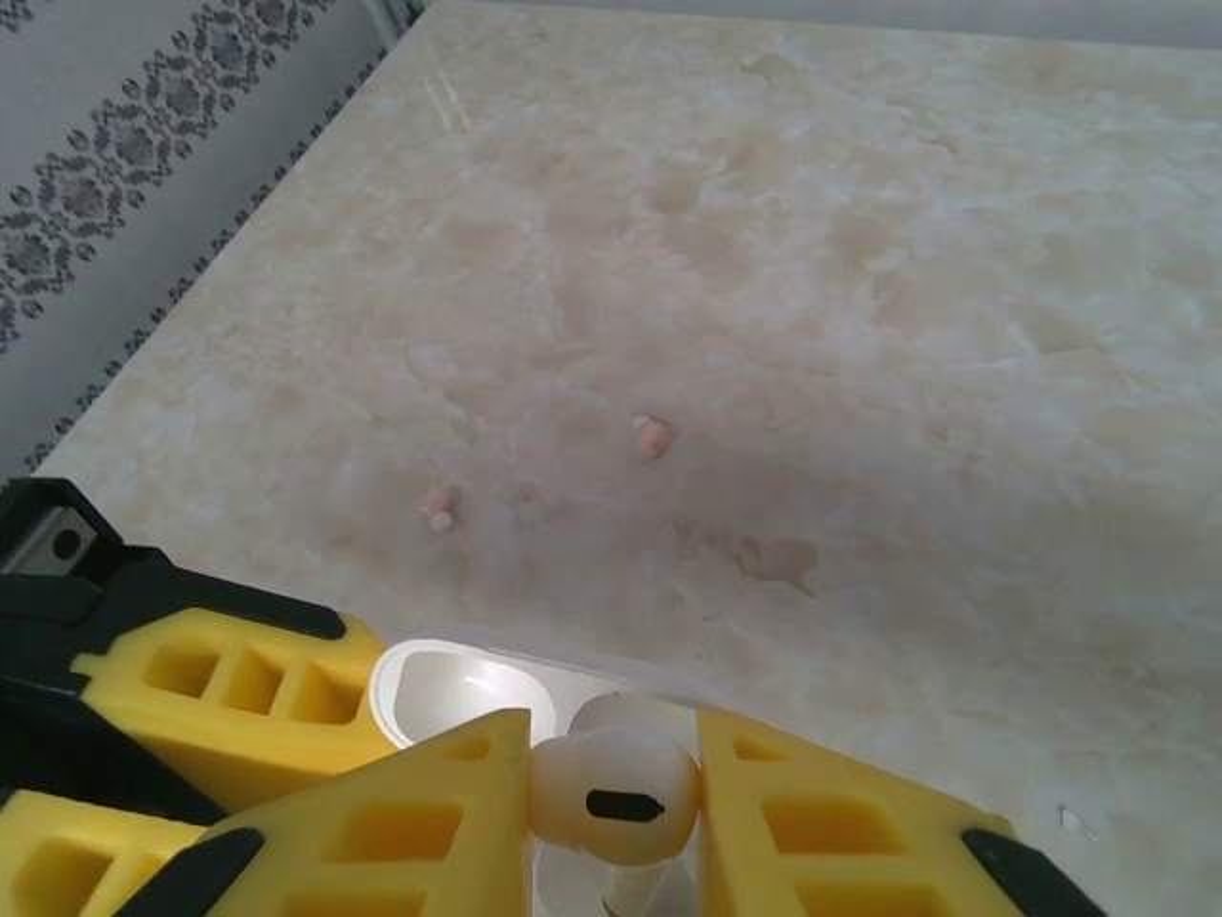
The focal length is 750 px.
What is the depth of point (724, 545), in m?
0.39
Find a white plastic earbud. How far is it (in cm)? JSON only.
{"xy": [613, 791], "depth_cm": 7.9}
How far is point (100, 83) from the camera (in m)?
0.56
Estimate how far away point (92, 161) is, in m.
0.57
